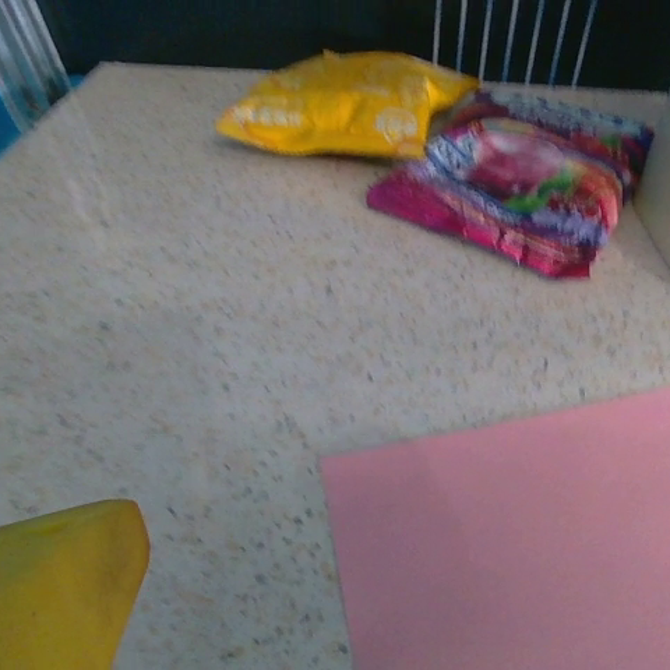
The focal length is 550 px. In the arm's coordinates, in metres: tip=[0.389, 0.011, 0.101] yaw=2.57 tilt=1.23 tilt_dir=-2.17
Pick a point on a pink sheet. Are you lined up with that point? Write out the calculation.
Pink sheet: at (515, 545)
Spot straight below the gripper: (398, 665)
Error right in the image ≈ 0.040 m
Error up in the image ≈ 0.038 m
Image right, in the arm's axes = (cos(yaw), sin(yaw)) = (cos(2.57), sin(2.57)) = (-0.841, 0.541)
Image up, in the arm's axes = (-sin(yaw), cos(yaw)) = (-0.541, -0.841)
Move = error right * image right + error up * image up = 0.040 * (-0.841, 0.541) + 0.038 * (-0.541, -0.841) = (-0.054, -0.010) m
New position = tip + move = (0.389, 0.011) + (-0.054, -0.010) = (0.335, 0.001) m
Distance to move = sqrt((-0.054)^2 + (-0.010)^2) = 0.055 m
Lined up (within 0.02 m)? 0.055 >= 0.02, so no
